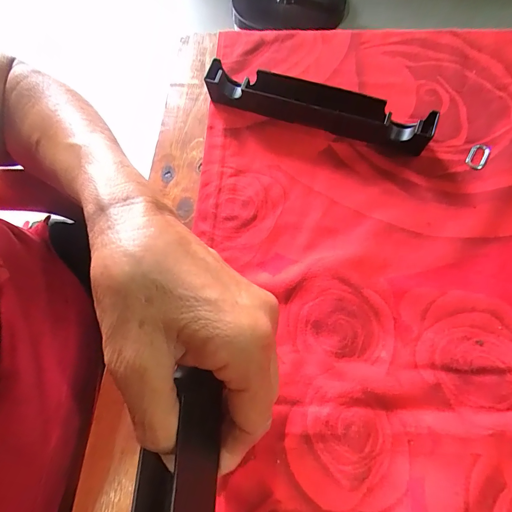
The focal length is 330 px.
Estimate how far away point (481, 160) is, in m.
0.280
